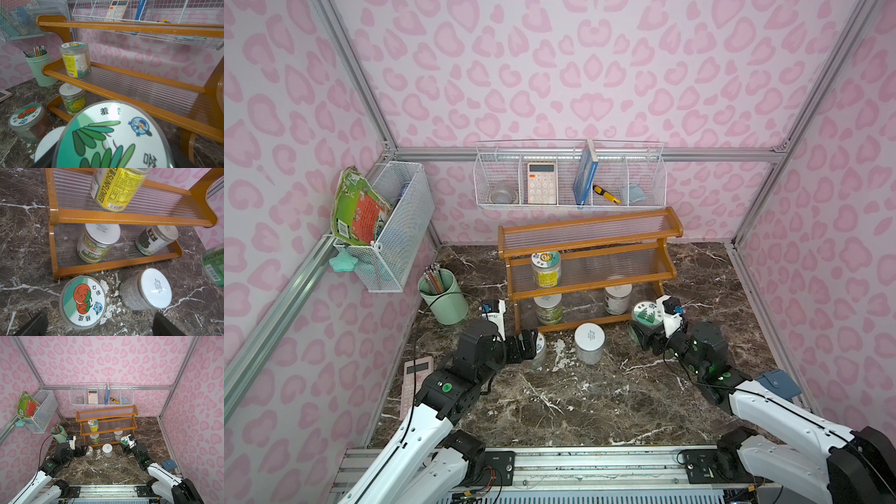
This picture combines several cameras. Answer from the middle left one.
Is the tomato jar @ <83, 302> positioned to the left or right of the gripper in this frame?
Left

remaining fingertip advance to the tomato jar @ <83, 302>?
74 millimetres

